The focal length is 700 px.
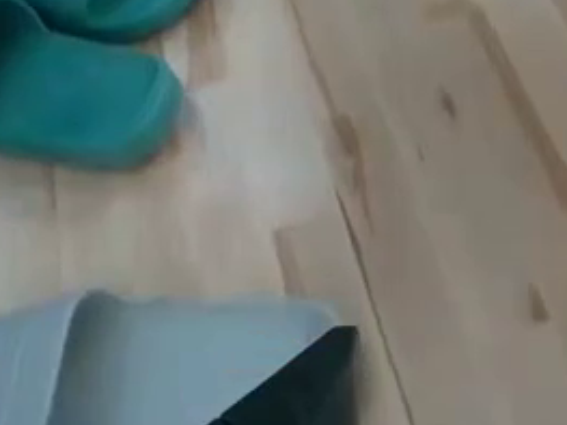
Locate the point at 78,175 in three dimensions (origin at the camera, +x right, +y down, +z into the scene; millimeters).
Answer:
(-131, -24, 498)

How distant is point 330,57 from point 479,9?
0.11 metres

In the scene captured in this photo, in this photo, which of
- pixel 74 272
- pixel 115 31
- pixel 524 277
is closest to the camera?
pixel 524 277

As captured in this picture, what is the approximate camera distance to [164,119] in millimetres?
467

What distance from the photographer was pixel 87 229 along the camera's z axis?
0.47 m

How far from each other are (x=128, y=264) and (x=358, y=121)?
0.17 meters

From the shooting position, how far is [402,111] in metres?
0.44

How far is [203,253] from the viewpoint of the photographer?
17.21 inches

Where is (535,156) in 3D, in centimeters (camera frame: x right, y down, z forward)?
(14.9, -3.4, 39.8)

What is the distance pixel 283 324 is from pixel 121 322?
89mm

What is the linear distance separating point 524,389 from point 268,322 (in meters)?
0.14

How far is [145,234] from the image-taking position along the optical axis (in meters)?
0.46

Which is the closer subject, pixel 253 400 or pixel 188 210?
pixel 253 400

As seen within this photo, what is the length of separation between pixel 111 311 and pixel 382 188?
166mm

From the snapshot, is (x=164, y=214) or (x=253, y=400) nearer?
(x=253, y=400)

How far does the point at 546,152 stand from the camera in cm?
39.7

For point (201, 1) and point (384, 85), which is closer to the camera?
point (384, 85)

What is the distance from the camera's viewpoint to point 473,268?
376mm

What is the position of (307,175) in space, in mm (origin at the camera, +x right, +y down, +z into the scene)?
(17, -23, 442)

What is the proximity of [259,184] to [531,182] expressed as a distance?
0.549 feet

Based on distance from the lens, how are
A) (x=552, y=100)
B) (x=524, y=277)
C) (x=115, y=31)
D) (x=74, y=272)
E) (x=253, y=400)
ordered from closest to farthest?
(x=253, y=400) → (x=524, y=277) → (x=552, y=100) → (x=74, y=272) → (x=115, y=31)

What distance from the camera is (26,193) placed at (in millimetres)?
504

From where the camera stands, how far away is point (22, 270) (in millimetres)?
472
